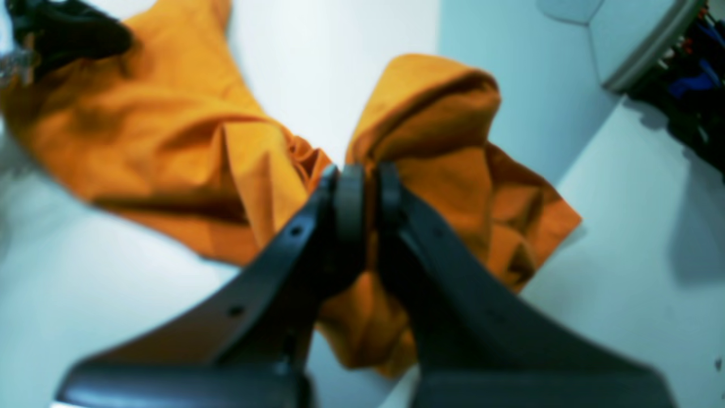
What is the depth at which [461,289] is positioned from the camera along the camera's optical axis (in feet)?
0.205

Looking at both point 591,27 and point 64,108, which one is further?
point 591,27

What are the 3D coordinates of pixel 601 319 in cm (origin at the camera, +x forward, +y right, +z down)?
(23.3, 18.0, 8.7)

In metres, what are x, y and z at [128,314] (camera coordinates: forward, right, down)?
(0.209, -0.159, 0.075)

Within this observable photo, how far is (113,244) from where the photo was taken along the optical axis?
0.745 ft

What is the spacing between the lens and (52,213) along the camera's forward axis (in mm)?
233

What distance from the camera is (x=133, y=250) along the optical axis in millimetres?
226

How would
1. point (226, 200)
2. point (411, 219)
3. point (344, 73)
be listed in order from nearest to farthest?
point (411, 219) < point (226, 200) < point (344, 73)

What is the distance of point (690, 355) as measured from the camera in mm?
229

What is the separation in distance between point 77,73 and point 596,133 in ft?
1.513

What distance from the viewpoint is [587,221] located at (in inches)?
10.38

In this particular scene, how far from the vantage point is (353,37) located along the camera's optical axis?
0.329m

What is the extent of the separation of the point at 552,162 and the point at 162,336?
31.8cm

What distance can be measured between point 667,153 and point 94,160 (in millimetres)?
503

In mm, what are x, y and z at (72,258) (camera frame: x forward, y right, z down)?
(221, -210, 39)

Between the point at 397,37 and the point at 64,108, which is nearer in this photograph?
the point at 64,108

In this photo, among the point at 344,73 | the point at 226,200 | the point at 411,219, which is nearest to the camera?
the point at 411,219

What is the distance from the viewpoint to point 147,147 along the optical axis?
0.217 m

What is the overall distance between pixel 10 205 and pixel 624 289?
483mm

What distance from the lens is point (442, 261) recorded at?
71 mm

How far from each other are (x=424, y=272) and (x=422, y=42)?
0.327m

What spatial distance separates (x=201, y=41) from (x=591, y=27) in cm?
43.5

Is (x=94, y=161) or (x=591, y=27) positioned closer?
(x=94, y=161)
